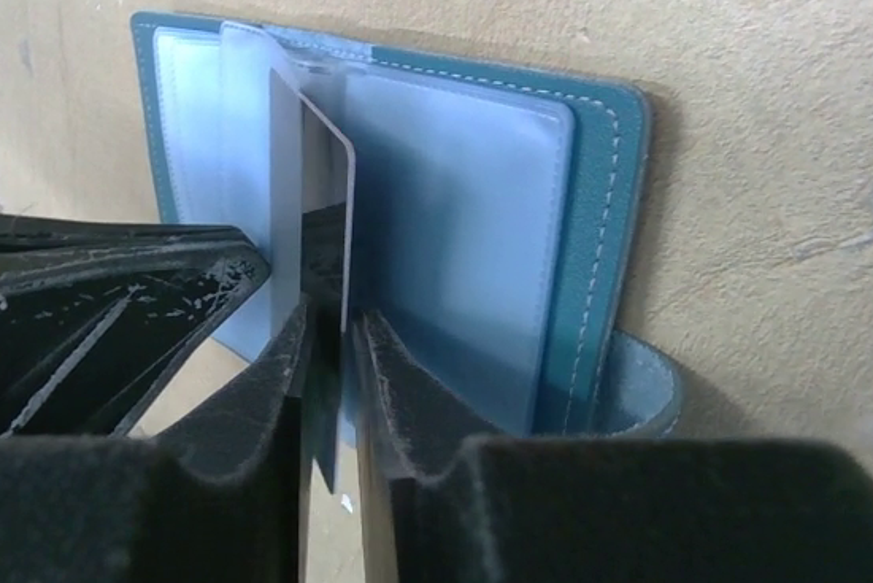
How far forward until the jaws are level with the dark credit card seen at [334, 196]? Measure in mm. 16 millimeters
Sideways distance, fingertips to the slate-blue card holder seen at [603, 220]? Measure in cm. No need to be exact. 4 centimeters right
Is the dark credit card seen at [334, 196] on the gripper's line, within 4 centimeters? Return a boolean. true
